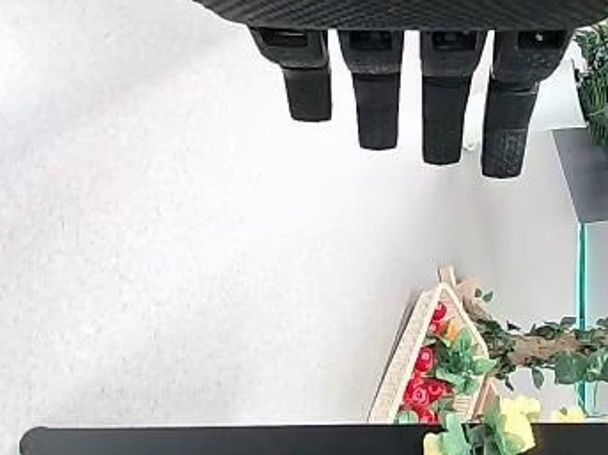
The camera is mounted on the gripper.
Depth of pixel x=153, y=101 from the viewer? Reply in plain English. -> The depth of pixel x=153, y=101 is 78.9 centimetres.
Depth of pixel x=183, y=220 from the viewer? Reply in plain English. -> The depth of pixel x=183, y=220 is 79.8 centimetres.
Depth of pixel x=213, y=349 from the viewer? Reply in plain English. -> The depth of pixel x=213, y=349 is 79.9 centimetres.
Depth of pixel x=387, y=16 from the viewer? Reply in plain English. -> The depth of pixel x=387, y=16 is 7.9 centimetres.
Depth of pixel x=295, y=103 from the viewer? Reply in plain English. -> The depth of pixel x=295, y=103 is 16.4 centimetres.
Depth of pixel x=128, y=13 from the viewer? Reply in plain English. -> The depth of pixel x=128, y=13 is 77.8 centimetres.
